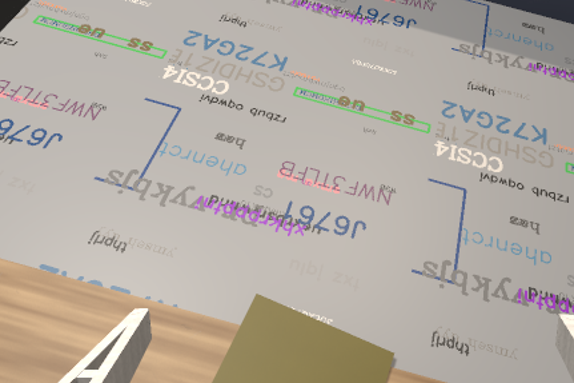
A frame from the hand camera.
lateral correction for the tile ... left
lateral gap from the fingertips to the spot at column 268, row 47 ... left: 6.8 cm
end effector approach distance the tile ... 12.8 cm
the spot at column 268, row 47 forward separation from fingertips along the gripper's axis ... 32.9 cm
